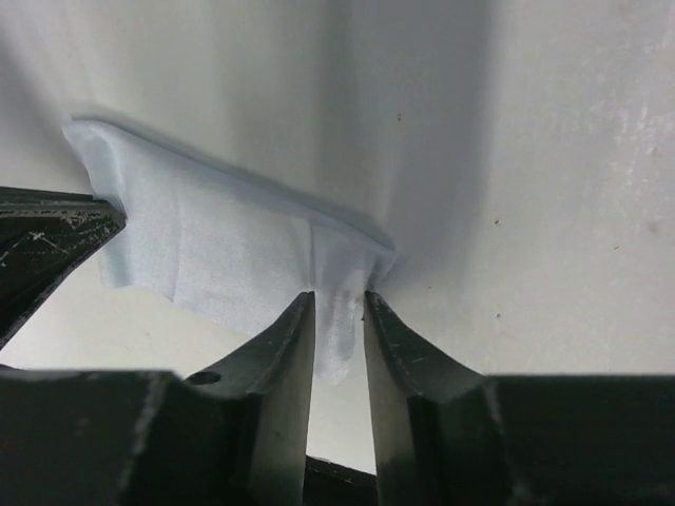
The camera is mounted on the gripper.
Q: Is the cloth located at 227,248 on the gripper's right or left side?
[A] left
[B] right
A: [A] left
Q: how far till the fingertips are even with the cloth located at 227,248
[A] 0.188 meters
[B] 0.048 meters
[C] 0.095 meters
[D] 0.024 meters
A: [D] 0.024 meters
